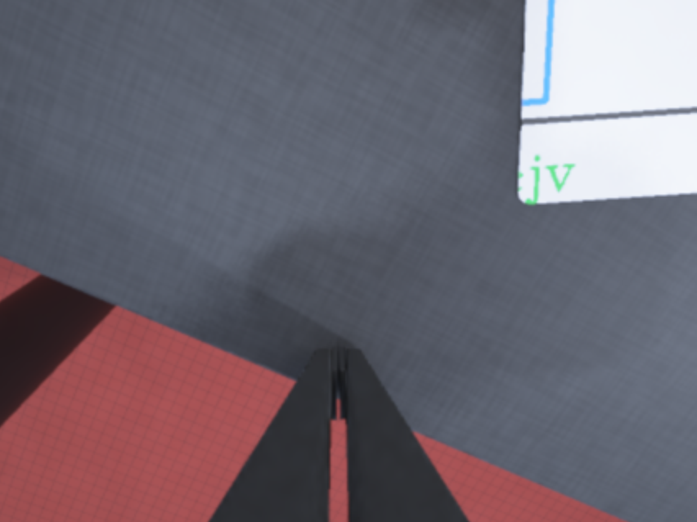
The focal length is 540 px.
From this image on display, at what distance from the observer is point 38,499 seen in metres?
0.966

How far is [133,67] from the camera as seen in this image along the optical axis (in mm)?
133

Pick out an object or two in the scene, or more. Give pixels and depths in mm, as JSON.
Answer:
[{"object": "card", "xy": [689, 79], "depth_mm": 138}]

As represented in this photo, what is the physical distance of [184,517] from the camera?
3.245ft

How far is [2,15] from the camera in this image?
0.421 feet

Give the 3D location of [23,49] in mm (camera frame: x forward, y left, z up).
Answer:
(131, 79, 51)

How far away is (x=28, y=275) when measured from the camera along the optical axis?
835 mm

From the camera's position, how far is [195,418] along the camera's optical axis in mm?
924

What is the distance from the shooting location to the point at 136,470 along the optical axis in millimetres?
953

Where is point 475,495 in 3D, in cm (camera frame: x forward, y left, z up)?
(99.5, -23.3, -43.3)

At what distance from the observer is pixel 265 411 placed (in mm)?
925
